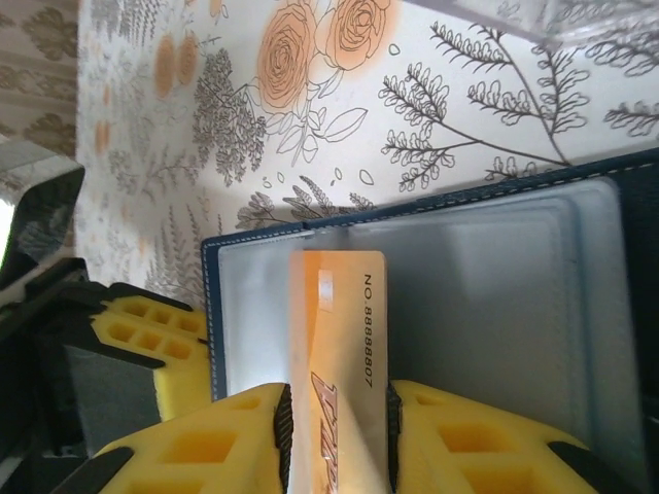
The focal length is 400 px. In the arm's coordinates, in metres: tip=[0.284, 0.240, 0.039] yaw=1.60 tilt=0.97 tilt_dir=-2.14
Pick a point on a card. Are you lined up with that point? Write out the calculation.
Card: pixel (340, 309)
Spot straight below the gripper: (350, 396)
Offset right in the picture ~ -0.003 m
Offset up in the picture ~ 0.021 m
Picture right, in the arm's axes = (cos(yaw), sin(yaw)) = (cos(1.60), sin(1.60)) = (-0.029, 1.000)
Picture up, in the arm's axes = (-sin(yaw), cos(yaw)) = (-1.000, -0.029)
Move = offset right * picture right + offset up * picture up = -0.003 * (-0.029, 1.000) + 0.021 * (-1.000, -0.029) = (-0.021, -0.004) m
Goal = tip + move = (0.284, 0.240) + (-0.021, -0.004) = (0.263, 0.236) m
Length of the move = sqrt((-0.021)**2 + (-0.004)**2) = 0.021 m
Lined up (within 0.02 m)? 0.021 >= 0.02, so no
